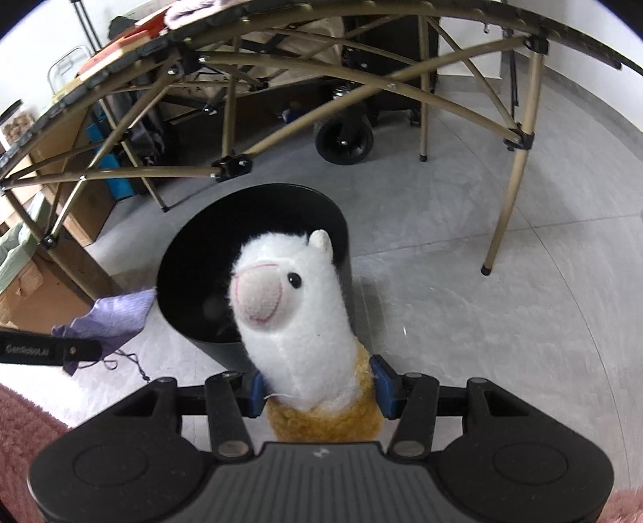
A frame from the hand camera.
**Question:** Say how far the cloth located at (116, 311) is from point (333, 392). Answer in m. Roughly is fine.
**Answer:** 0.25 m.

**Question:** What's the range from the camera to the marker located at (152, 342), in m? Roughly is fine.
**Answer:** Not visible.

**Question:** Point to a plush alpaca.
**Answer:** (298, 309)

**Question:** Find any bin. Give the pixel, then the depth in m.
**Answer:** (193, 297), 0.37 m

